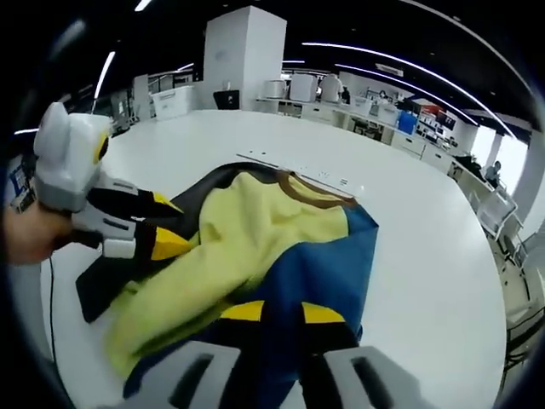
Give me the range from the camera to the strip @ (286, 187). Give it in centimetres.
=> around 29.4 cm
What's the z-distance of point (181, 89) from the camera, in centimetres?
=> around 85.0 cm
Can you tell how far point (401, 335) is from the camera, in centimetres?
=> around 12.2 cm
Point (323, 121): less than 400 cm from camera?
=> yes
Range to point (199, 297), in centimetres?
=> around 12.5 cm
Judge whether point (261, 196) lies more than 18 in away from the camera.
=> no
